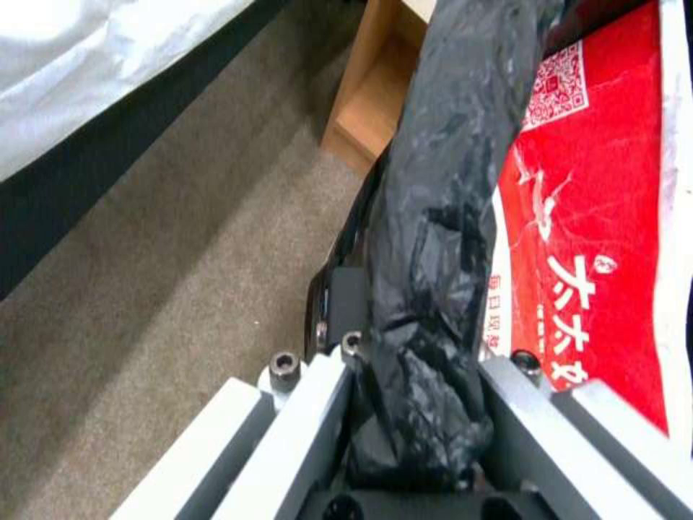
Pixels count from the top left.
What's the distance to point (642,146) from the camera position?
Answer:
140mm
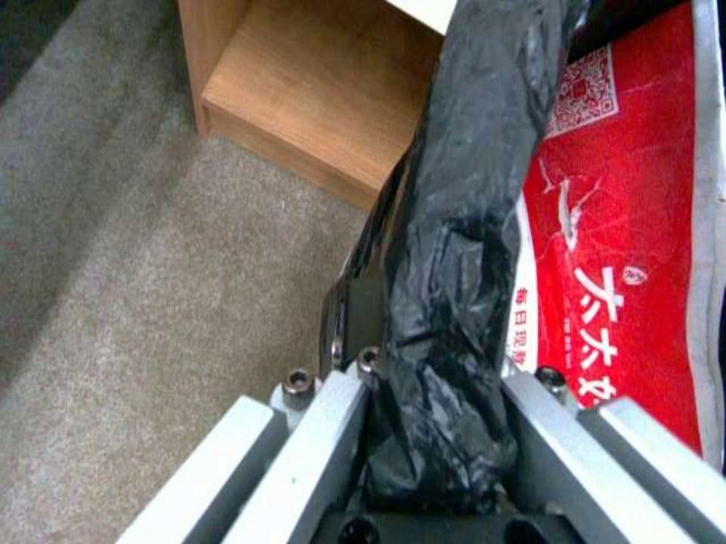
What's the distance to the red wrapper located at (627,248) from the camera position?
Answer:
150mm
